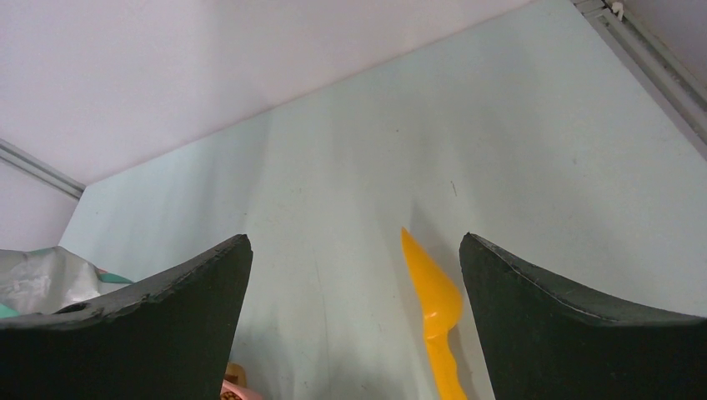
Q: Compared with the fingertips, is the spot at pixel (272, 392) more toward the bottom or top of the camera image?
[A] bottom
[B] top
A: A
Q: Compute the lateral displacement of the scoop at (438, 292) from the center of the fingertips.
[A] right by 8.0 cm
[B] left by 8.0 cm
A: A
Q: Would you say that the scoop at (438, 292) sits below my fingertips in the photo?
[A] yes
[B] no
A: A
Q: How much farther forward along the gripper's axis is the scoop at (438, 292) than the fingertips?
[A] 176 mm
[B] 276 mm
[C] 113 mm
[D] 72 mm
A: D
